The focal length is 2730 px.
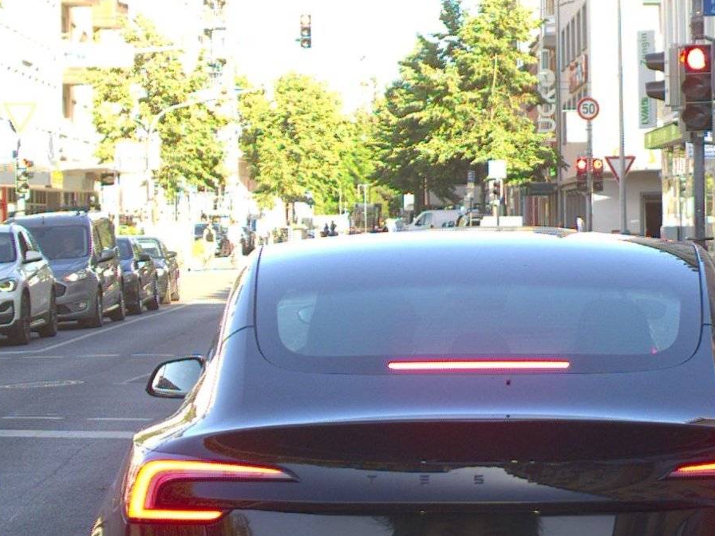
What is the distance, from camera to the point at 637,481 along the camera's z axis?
5.79m

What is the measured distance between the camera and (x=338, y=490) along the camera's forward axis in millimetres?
5696

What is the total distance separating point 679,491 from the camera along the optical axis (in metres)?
5.71

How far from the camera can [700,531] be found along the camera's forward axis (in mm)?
5719

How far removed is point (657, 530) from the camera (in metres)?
5.68

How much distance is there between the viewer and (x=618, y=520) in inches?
225

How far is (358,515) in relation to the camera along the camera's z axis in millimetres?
5790

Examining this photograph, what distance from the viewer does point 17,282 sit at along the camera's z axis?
115ft
